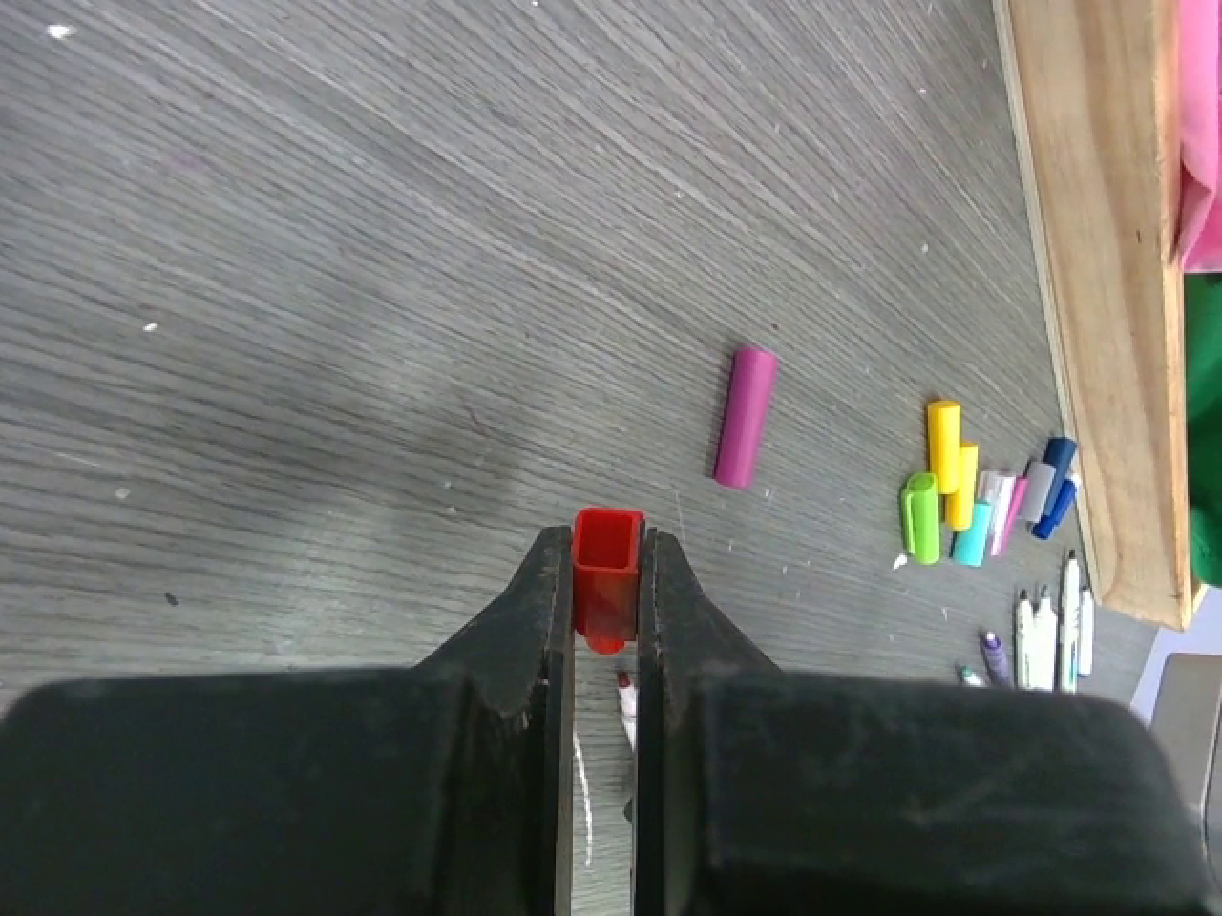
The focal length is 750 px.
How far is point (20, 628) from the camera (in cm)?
12.8
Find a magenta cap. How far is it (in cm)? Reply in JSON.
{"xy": [753, 376], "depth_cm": 21.9}
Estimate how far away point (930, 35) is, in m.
0.250
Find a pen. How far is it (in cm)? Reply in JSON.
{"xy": [1089, 596], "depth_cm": 48.7}
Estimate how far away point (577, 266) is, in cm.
18.3
